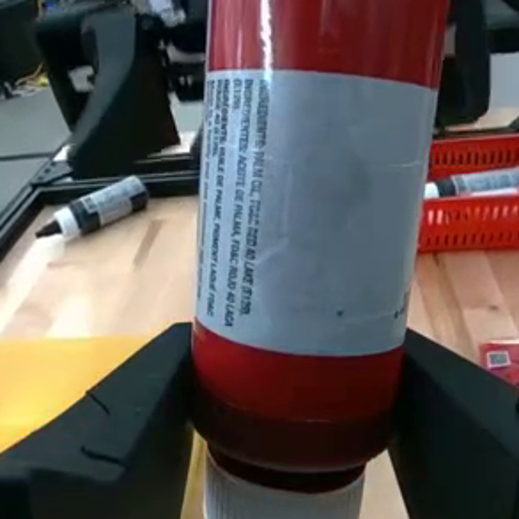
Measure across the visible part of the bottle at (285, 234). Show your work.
Physical size ≈ 3.1 cm
Edge pixels: (198, 230), (417, 240)
Size in pixels = √((417 - 198)² + (240 - 230)²) = 219 px
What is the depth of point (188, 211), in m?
0.60
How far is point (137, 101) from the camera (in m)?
0.22
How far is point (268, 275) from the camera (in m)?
0.08
